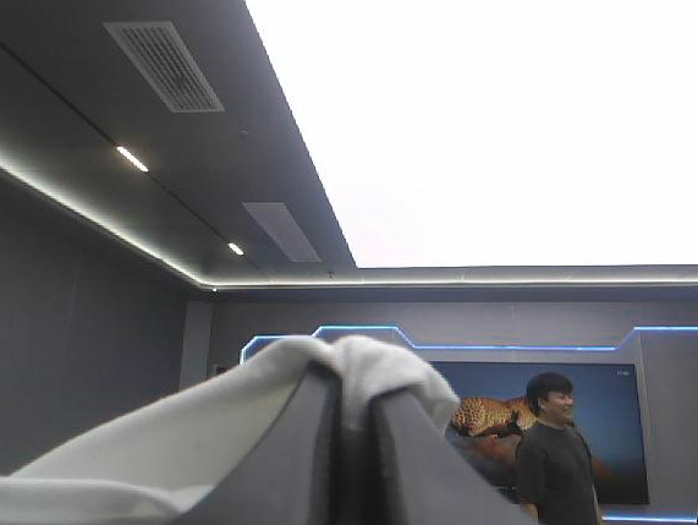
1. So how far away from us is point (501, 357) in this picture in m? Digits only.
4.67
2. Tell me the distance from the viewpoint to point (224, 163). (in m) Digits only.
3.25
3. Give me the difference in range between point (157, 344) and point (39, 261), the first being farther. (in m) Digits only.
1.33
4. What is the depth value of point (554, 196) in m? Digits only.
3.10
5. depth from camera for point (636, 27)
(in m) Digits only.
1.89
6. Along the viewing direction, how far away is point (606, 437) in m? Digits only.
4.45
